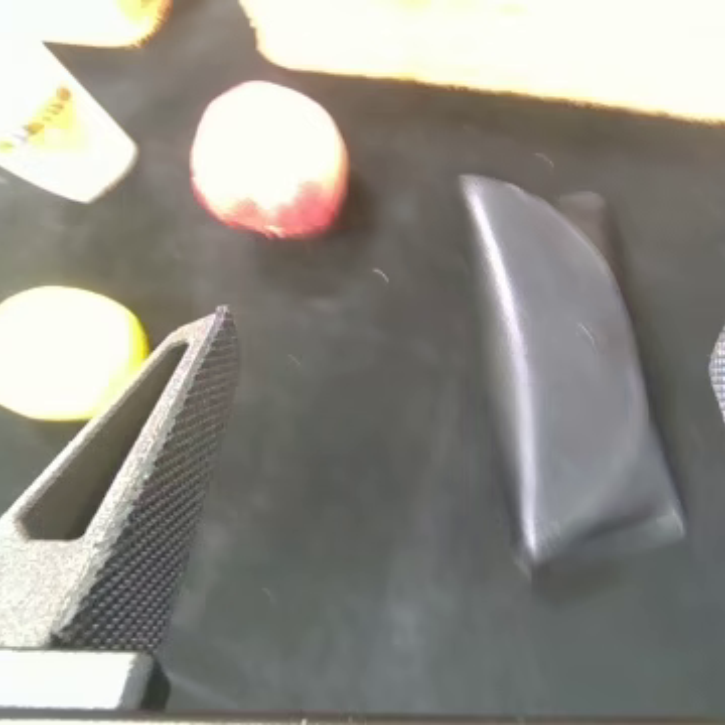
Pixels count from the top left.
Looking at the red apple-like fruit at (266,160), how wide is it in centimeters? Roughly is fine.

7 cm.

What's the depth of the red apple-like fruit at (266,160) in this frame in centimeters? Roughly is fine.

30 cm.

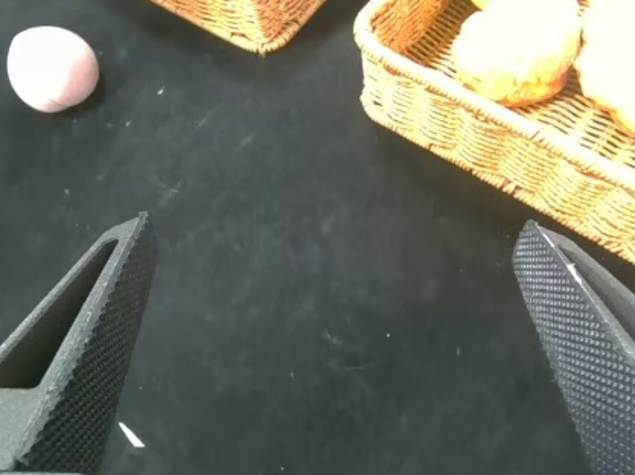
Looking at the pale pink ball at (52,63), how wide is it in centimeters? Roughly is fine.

7 cm.

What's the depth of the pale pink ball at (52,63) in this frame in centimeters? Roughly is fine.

38 cm.

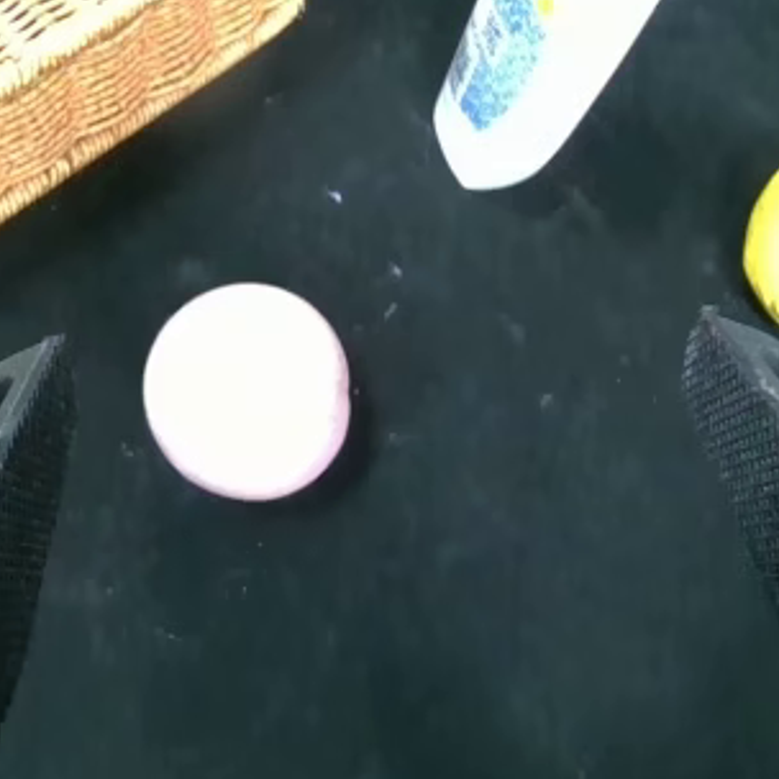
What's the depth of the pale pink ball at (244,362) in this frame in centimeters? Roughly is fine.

26 cm.

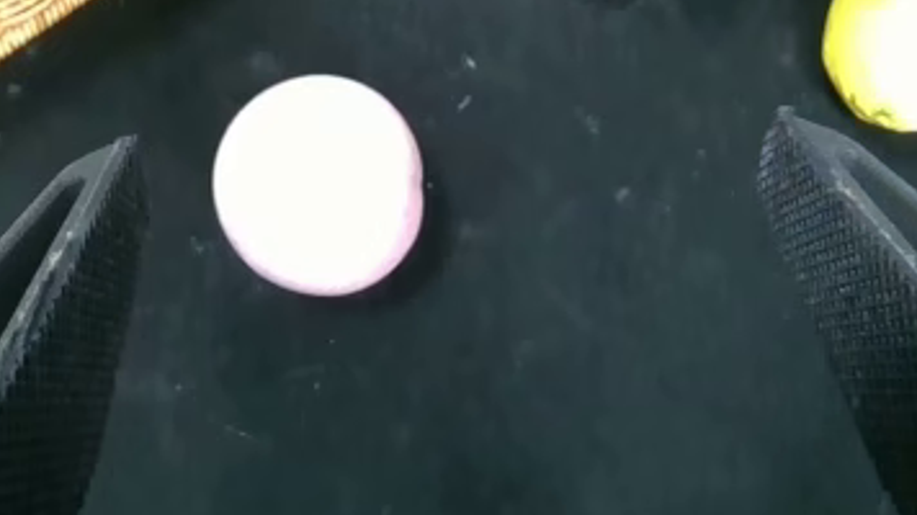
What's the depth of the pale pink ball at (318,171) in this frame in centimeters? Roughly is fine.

25 cm.

